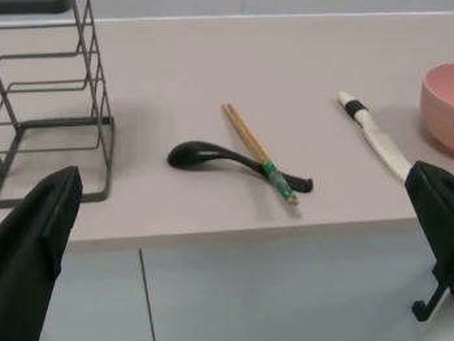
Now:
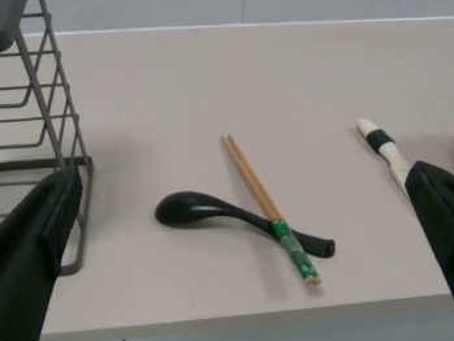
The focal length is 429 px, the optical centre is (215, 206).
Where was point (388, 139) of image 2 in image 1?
[362, 107]
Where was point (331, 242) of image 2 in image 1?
[309, 181]
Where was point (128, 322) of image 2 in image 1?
[147, 232]
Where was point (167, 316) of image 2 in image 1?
[177, 229]
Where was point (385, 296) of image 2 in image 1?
[350, 218]
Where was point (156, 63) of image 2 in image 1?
[166, 46]
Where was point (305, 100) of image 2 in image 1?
[294, 78]
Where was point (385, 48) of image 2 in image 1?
[368, 38]
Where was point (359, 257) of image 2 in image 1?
[332, 192]
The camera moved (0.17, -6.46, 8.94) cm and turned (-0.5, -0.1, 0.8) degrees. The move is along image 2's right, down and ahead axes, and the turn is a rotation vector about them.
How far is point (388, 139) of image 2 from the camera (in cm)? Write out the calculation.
Match in image 1: (362, 107)
Lens distortion: small
Without the rotation = (362, 107) rotated by (0.5, 0.1, -0.8) degrees = (362, 101)
Disparity in y = 101 - 139 = -38 px
Pixels from centre = 101 - 206 = -105 px
Depth = (focal length × move down - pixels from centre × move ahead) / disparity = (429 × (-6.46) - (-105) × 8.94) / (-38) = (-2771.34 - (-938.7)) / (-38) = -1832.64 / (-38) = 48.2 cm
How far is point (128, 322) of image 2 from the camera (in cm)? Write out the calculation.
Match in image 1: (147, 232)
Lens distortion: small
Without the rotation = (147, 232) rotated by (0.5, 0.1, -0.8) degrees = (148, 229)
Disparity in y = 229 - 322 = -93 px
Pixels from centre = 229 - 206 = 23 px
Depth = (focal length × move down - pixels from centre × move ahead) / disparity = (429 × (-6.46) - 23 × 8.94) / (-93) = (-2771.34 - 205.62) / (-93) = -2976.96 / (-93) = 32.0 cm
